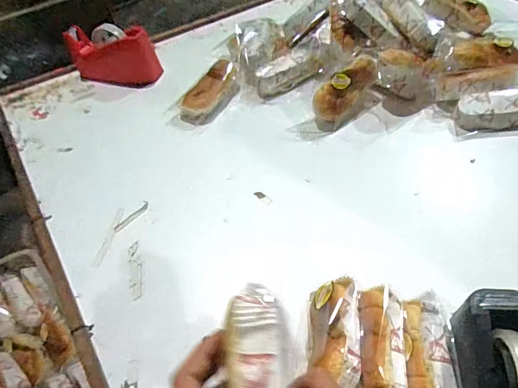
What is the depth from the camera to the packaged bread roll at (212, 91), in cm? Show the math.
Edge pixels: (236, 65), (182, 120)
Physical span across the line of sight ≈ 16.0 cm
Apparent span = √((236 - 182)² + (120 - 65)²) = 77 px
Focal length ≈ 370 px
Depth = focal length · physical span / apparent span = 370 · 16.0 / 77 = 76.9 cm
